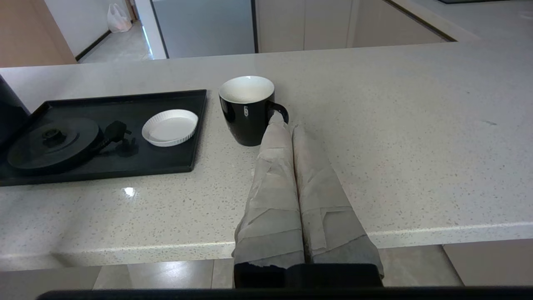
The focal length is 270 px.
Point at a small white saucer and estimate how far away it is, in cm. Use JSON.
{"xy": [170, 127], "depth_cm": 47.8}
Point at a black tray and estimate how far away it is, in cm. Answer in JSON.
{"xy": [104, 106], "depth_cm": 53.5}
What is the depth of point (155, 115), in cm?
48.7
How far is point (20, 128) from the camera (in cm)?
47.8
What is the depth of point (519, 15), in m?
0.881
